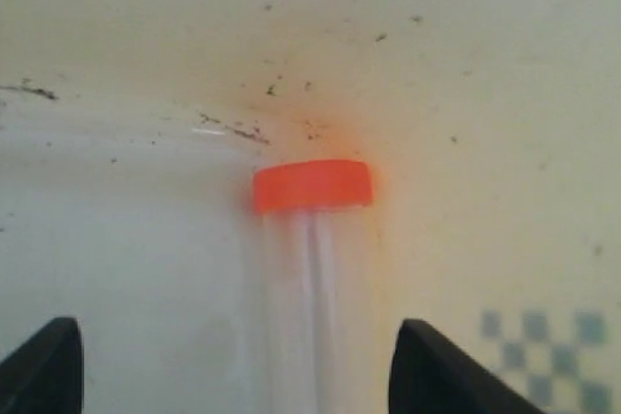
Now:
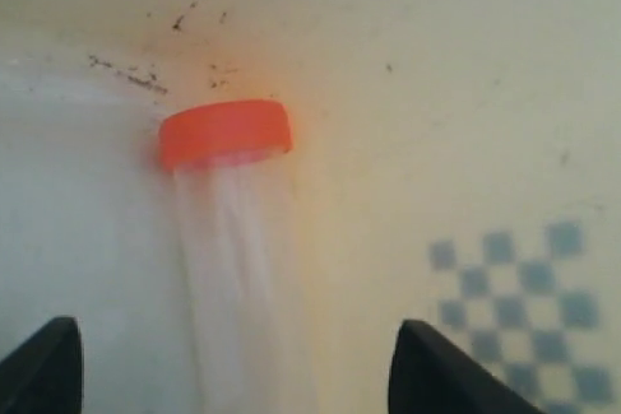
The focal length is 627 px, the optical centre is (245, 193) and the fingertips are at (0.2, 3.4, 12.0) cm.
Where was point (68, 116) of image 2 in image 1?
[184, 166]
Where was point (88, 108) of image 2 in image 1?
[202, 160]
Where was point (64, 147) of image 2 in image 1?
[178, 191]
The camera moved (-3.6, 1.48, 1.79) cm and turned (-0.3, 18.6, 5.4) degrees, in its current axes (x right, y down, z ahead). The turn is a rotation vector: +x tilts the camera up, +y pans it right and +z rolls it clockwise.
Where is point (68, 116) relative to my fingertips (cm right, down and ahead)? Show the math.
In image 1: (184, 166)
Lens distortion: small
Without the rotation = (184, 166) rotated by (0.3, -18.6, -5.4) degrees = (-39, 177)
Disparity in x = -39 − 68 = -107 px
Pixels from centre = -39 − 245 = -284 px
Depth = (focal length × move right − pixels from centre × move ahead) ÷ disparity = (627 × (-3.6) − (-284) × 1.79) ÷ (-107) = (-2257.2 − (-508.36)) ÷ (-107) = -1748.84 ÷ (-107) = 16.3 cm
Right of the camera = (x − centre x) × depth ÷ focal length = (68 − 245) × 16.3 ÷ 627 = -4.6 cm
Down from the camera = (y − centre y) × depth ÷ focal length = (116 − 193) × 16.3 ÷ 627 = -2.0 cm
Offset = (right, down, depth) − fingertips = (-4.6, -2.0, 16.3) − (0.2, 3.4, 12.0) = (-4.8, -5.4, 4.3) cm
Between the fingers? no
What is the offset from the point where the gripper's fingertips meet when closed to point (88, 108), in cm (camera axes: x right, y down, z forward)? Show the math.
In image 1: (202, 160)
Lens distortion: small
Without the rotation = (202, 160) rotated by (0.3, -18.6, -5.4) degrees = (-18, 169)
Disparity in x = -18 − 88 = -106 px
Pixels from centre = -18 − 245 = -263 px
Depth = (focal length × move right − pixels from centre × move ahead) ÷ disparity = (627 × (-3.6) − (-263) × 1.79) ÷ (-106) = (-2257.2 − (-470.77)) ÷ (-106) = -1786.43 ÷ (-106) = 16.9 cm
Right of the camera = (x − centre x) × depth ÷ focal length = (88 − 245) × 16.9 ÷ 627 = -4.2 cm
Down from the camera = (y − centre y) × depth ÷ focal length = (108 − 193) × 16.9 ÷ 627 = -2.3 cm
Offset = (right, down, depth) − fingertips = (-4.2, -2.3, 16.9) − (0.2, 3.4, 12.0) = (-4.4, -5.7, 4.9) cm
Between the fingers? no
